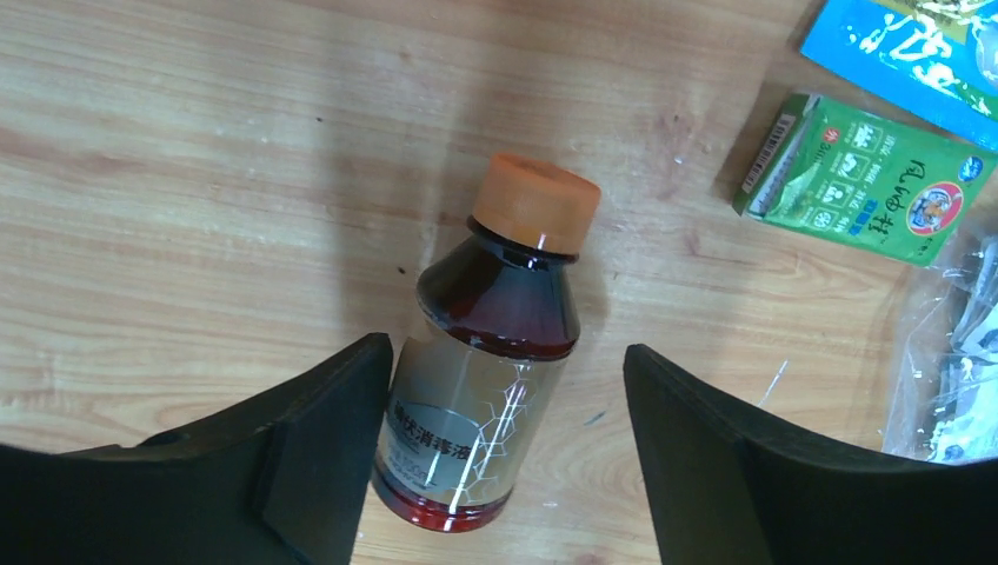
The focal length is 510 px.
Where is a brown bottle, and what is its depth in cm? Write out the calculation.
Position in the image: (486, 352)
Edge pixels: (421, 329), (562, 364)
Span in the image = √((562 − 421)² + (364 − 329)²) = 145 px
Physical span ≈ 3.5 cm
Distance = focal length × physical span ÷ span in the image = 510 × 3.5 ÷ 145 = 12.3 cm
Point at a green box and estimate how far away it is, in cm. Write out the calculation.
Position in the image: (857, 181)
Edge pixels: (762, 148), (962, 215)
Span in the image = √((962 − 762)² + (215 − 148)²) = 211 px
Physical span ≈ 5.7 cm
Distance = focal length × physical span ÷ span in the image = 510 × 5.7 ÷ 211 = 13.8 cm
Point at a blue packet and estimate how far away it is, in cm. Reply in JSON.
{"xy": [909, 47], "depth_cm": 13.1}
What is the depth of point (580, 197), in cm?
11.5
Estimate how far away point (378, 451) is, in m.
0.13
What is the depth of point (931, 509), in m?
0.05
